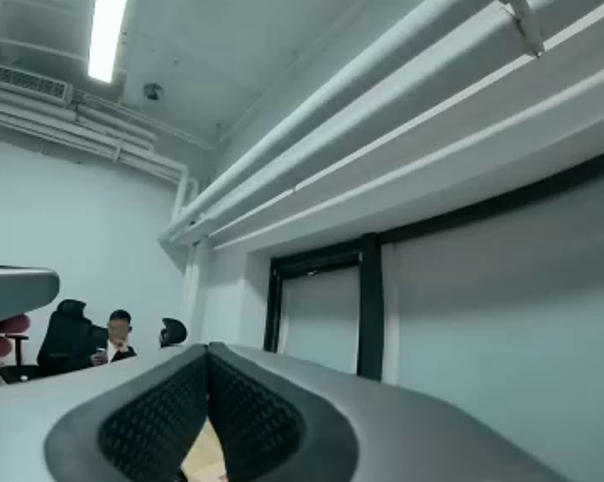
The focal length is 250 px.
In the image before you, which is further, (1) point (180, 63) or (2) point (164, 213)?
(2) point (164, 213)

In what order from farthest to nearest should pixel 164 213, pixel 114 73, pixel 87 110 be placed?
pixel 164 213
pixel 87 110
pixel 114 73

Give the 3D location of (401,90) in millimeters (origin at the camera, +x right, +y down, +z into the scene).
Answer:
(365, -489, 813)

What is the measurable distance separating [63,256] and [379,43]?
8.774 feet

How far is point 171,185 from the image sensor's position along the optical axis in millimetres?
2573

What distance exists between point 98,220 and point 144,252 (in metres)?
0.580

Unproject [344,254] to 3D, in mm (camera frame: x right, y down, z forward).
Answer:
(261, 83, 1646)

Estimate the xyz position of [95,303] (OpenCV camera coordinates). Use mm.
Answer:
(-1844, 645, 1813)

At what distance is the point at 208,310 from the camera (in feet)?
7.207

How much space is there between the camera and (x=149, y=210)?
234.5 cm

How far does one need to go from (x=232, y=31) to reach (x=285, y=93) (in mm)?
635

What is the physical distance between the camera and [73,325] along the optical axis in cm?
154.8

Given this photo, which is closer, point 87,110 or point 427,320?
point 427,320

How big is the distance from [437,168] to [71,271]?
274.9 centimetres

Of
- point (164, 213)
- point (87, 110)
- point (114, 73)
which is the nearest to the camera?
point (114, 73)

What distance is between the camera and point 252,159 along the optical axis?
114.0 centimetres

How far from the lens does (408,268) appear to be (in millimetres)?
1411

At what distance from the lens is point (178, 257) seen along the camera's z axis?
2525mm

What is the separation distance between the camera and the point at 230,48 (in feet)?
5.194

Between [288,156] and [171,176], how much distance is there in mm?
1687

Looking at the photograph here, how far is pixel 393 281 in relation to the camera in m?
1.458

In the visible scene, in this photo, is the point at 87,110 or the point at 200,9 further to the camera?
the point at 87,110

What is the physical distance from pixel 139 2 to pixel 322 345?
265.3cm
